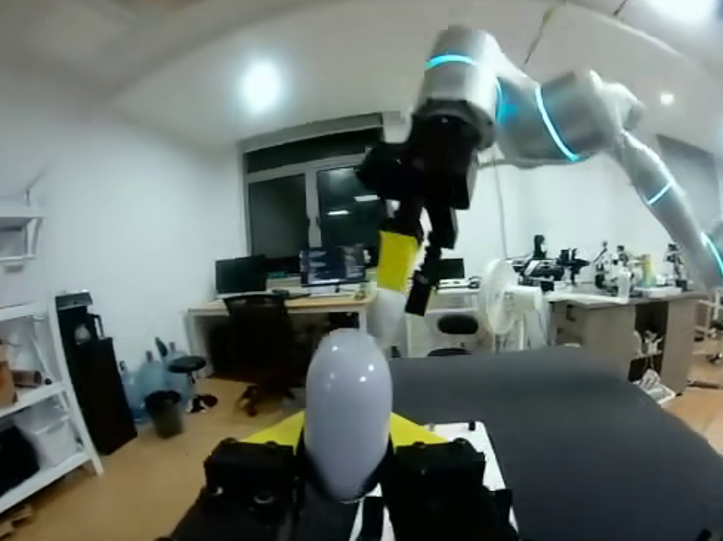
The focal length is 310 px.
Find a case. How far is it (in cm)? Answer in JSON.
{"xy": [348, 405], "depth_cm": 8.0}
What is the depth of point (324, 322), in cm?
253.1
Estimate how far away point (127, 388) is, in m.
1.716
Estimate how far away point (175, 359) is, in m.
2.115
